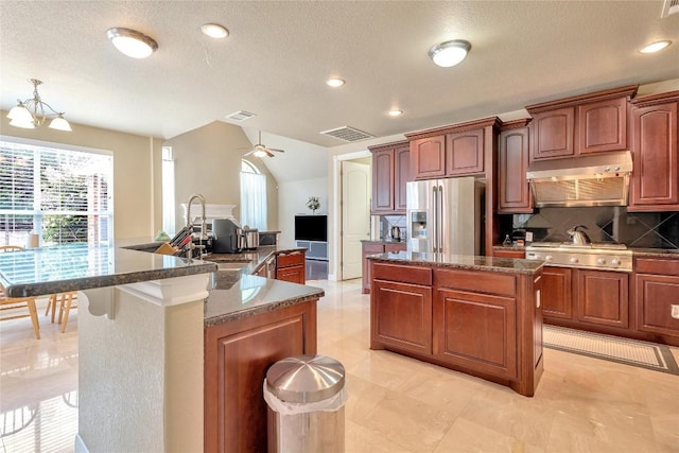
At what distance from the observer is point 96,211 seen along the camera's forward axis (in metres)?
4.77

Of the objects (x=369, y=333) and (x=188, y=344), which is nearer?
(x=188, y=344)

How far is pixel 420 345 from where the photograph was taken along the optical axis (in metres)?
2.62

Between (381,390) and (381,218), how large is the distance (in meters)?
3.54

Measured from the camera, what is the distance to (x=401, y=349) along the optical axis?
2.75 meters

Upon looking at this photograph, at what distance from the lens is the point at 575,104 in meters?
3.42

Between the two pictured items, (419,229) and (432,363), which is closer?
(432,363)

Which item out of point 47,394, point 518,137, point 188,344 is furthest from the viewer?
point 518,137

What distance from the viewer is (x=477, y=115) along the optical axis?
425cm

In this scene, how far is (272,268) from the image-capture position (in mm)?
3172

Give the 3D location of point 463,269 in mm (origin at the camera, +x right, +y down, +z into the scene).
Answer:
(903, 318, 2385)

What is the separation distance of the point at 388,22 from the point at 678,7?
1823 millimetres

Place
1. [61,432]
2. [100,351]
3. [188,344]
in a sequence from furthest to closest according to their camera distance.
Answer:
1. [61,432]
2. [100,351]
3. [188,344]

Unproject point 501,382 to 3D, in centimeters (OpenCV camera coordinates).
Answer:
(114, 110, 231)

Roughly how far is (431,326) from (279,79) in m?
2.59

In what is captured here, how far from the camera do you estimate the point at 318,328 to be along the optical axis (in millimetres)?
3531

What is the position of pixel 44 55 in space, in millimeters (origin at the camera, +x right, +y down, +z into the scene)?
(-2375, -1373, 2625)

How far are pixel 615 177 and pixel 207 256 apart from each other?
4.07 m

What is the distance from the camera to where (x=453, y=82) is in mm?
3209

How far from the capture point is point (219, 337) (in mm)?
1104

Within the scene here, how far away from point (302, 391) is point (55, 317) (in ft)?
14.0

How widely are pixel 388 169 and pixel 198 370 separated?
14.3 feet

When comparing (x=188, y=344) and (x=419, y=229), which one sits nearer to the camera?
(x=188, y=344)
